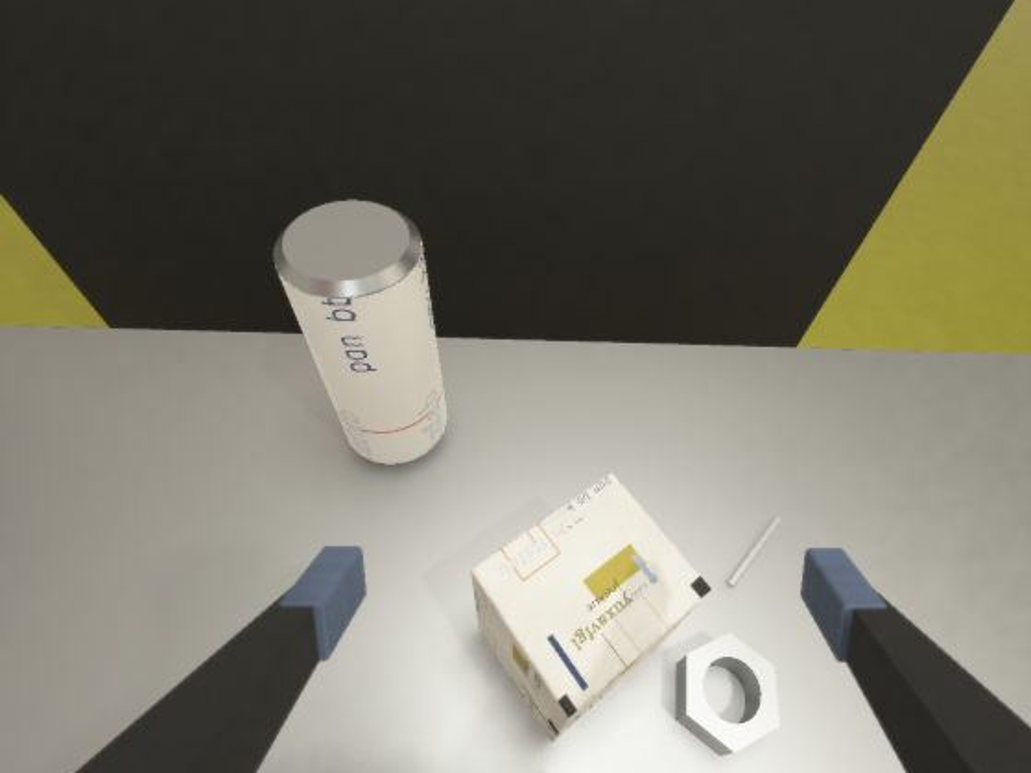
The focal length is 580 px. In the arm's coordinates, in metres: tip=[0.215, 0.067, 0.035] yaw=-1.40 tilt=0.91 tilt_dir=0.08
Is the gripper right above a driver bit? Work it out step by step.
Driver bit: pixel (753, 552)
Spot straight below the gripper: (561, 639)
Offset right in the image ≈ 0.103 m
Offset up in the image ≈ 0.060 m
Image right, in the arm's axes = (cos(yaw), sin(yaw)) = (cos(-1.40), sin(-1.40)) = (0.170, -0.985)
Image up, in the arm's axes = (-sin(yaw), cos(yaw)) = (0.985, 0.170)
Move = offset right × image right + offset up × image up = 0.103 × (0.170, -0.985) + 0.060 × (0.985, 0.170) = (0.077, -0.091) m
New position = tip + move = (0.215, 0.067) + (0.077, -0.091) = (0.292, -0.024) m
Distance to move = √(0.077² + (-0.091)²) = 0.119 m
Lined up (within 0.02 m)? 0.119 ≥ 0.02, so no
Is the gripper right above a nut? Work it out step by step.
Nut: pixel (751, 685)
Spot straight below the gripper: (561, 639)
Offset right in the image ≈ 0.089 m
Offset up in the image ≈ -0.001 m
Image right, in the arm's axes = (cos(yaw), sin(yaw)) = (cos(-1.40), sin(-1.40)) = (0.170, -0.985)
Image up, in the arm's axes = (-sin(yaw), cos(yaw)) = (0.985, 0.170)
Move = offset right × image right + offset up × image up = 0.089 × (0.170, -0.985) + (-0.001) × (0.985, 0.170) = (0.014, -0.088) m
New position = tip + move = (0.215, 0.067) + (0.014, -0.088) = (0.229, -0.021) m
Distance to move = √(0.014² + (-0.088)²) = 0.089 m
Lined up (within 0.02 m)? 0.089 ≥ 0.02, so no
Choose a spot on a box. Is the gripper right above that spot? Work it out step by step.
Box: pixel (581, 600)
Spot straight below the gripper: (561, 639)
Offset right in the image ≈ 0.007 m
Offset up in the image ≈ 0.013 m
Image right, in the arm's axes = (cos(yaw), sin(yaw)) = (cos(-1.40), sin(-1.40)) = (0.170, -0.985)
Image up, in the arm's axes = (-sin(yaw), cos(yaw)) = (0.985, 0.170)
Move = offset right × image right + offset up × image up = 0.007 × (0.170, -0.985) + 0.013 × (0.985, 0.170) = (0.014, -0.005) m
New position = tip + move = (0.215, 0.067) + (0.014, -0.005) = (0.229, 0.062) m
Distance to move = √(0.014² + (-0.005)²) = 0.015 m
Lined up (within 0.02 m)? 0.015 < 0.02, so yes
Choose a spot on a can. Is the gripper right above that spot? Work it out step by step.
Can: pixel (367, 323)
Spot straight below the gripper: (561, 639)
Offset right in the image ≈ -0.078 m
Offset up in the image ≈ 0.101 m
Image right, in the arm's axes = (cos(yaw), sin(yaw)) = (cos(-1.40), sin(-1.40)) = (0.170, -0.985)
Image up, in the arm's axes = (-sin(yaw), cos(yaw)) = (0.985, 0.170)
Move = offset right × image right + offset up × image up = -0.078 × (0.170, -0.985) + 0.101 × (0.985, 0.170) = (0.086, 0.094) m
New position = tip + move = (0.215, 0.067) + (0.086, 0.094) = (0.301, 0.161) m
Distance to move = √(0.086² + 0.094²) = 0.127 m
Lined up (within 0.02 m)? 0.127 ≥ 0.02, so no
